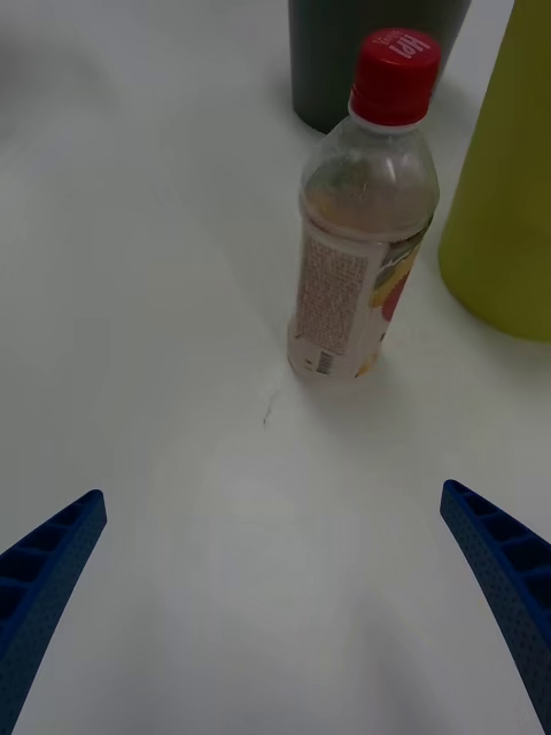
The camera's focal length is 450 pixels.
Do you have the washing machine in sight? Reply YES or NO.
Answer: NO.
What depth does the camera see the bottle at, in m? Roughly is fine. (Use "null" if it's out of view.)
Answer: 0.20
